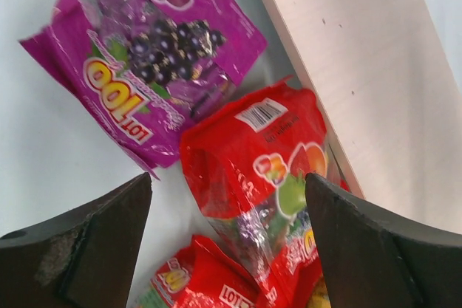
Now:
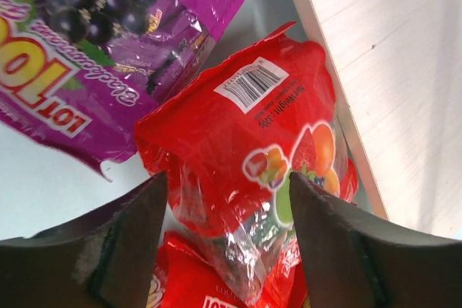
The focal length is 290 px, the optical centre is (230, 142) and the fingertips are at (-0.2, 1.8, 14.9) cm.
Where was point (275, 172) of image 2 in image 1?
[277, 173]
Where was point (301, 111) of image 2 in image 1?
[297, 133]
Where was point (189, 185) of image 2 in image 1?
[216, 180]
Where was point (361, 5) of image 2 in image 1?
[341, 64]
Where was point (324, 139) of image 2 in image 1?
[317, 156]
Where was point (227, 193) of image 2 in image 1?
[243, 184]
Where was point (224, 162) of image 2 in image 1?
[241, 162]
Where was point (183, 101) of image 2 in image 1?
[213, 122]
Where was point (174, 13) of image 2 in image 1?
[210, 68]
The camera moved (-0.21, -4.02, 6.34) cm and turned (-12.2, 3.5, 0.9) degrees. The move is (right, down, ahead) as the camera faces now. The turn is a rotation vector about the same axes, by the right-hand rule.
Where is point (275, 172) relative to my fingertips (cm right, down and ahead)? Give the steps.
In image 1: (277, 173)
Lens distortion: small
With the camera's turn undone = (277, 173) rotated by (12.2, -3.5, -0.9) degrees = (259, 110)
Disparity in y = 110 - 172 = -62 px
Pixels from centre = 110 - 142 = -32 px
Depth = (focal length * move down - pixels from centre * move ahead) / disparity = (290 * (-4.02) - (-32) * 6.34) / (-62) = (-1165.8 - (-202.88)) / (-62) = -962.92 / (-62) = 15.5 cm
Right of the camera = (x - centre x) * depth / focal length = (275 - 230) * 15.5 / 290 = 2.4 cm
Down from the camera = (y - centre y) * depth / focal length = (172 - 142) * 15.5 / 290 = 1.6 cm
Offset = (right, down, depth) - fingertips = (2.4, 1.6, 15.5) - (-0.2, 1.8, 14.9) = (2.6, -0.2, 0.6) cm
Is that point where the fingertips would close? maybe
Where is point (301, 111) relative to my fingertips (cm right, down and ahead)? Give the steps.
In image 1: (297, 133)
Lens distortion: small
With the camera's turn undone = (297, 133) rotated by (12.2, -3.5, -0.9) degrees = (280, 69)
Disparity in y = 69 - 111 = -42 px
Pixels from centre = 69 - 142 = -73 px
Depth = (focal length * move down - pixels from centre * move ahead) / disparity = (290 * (-4.02) - (-73) * 6.34) / (-42) = (-1165.8 - (-462.82)) / (-42) = -702.98 / (-42) = 16.7 cm
Right of the camera = (x - centre x) * depth / focal length = (301 - 230) * 16.7 / 290 = 4.1 cm
Down from the camera = (y - centre y) * depth / focal length = (111 - 142) * 16.7 / 290 = -1.8 cm
Offset = (right, down, depth) - fingertips = (4.1, -1.8, 16.7) - (-0.2, 1.8, 14.9) = (4.3, -3.6, 1.8) cm
Is that point where the fingertips would close? no
